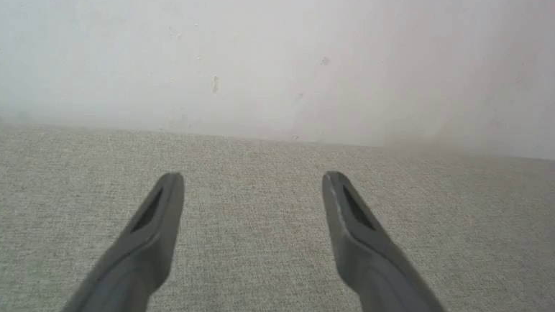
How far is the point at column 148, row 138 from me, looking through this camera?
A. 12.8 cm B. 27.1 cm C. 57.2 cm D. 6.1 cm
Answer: B
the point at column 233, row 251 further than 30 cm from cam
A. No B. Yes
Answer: A
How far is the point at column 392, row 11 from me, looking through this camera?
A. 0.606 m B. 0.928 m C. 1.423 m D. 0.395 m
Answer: D
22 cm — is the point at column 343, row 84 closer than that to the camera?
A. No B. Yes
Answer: A
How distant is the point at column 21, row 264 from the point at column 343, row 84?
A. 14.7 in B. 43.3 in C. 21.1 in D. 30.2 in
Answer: A
